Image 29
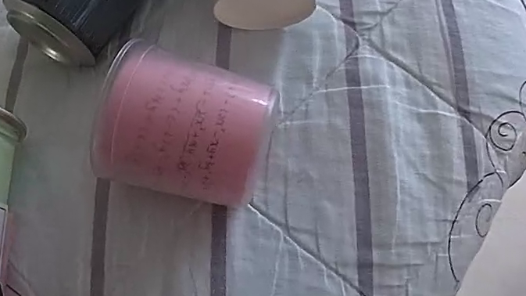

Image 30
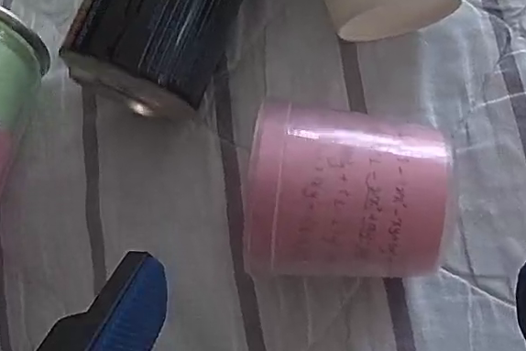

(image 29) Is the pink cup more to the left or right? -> left
